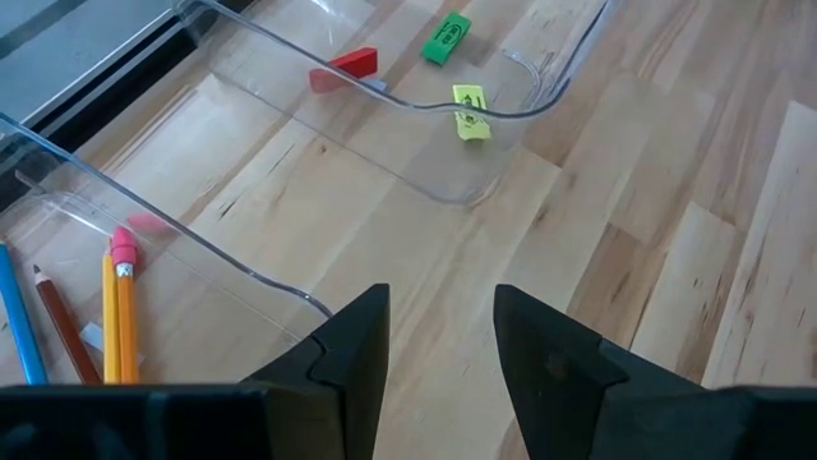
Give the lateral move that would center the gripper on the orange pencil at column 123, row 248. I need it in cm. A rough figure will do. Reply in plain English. Measured sideways from the fingers, the position of the orange pencil at column 123, row 248 is 18 centimeters to the left.
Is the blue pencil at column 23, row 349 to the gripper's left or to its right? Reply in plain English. In this image, the blue pencil at column 23, row 349 sits on the gripper's left.
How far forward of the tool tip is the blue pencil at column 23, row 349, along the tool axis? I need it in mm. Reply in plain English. In the gripper's forward direction, the gap from the tips to the blue pencil at column 23, row 349 measures 83 millimeters.
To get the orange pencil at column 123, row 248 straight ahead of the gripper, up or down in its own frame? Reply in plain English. For pointing at the orange pencil at column 123, row 248, the required vertical shift in the gripper frame is down.
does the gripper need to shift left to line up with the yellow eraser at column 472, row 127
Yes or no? no
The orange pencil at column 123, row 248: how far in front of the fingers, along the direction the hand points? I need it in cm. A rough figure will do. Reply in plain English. Moving straight along its axis, the tool tip reaches the level of the orange pencil at column 123, row 248 after 12 centimeters.
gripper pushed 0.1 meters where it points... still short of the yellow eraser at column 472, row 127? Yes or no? yes
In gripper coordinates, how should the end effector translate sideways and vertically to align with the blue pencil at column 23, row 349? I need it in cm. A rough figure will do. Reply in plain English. To center the blue pencil at column 23, row 349 on the tool axis, the gripper moves 21 centimeters to the left and 7 centimeters down.
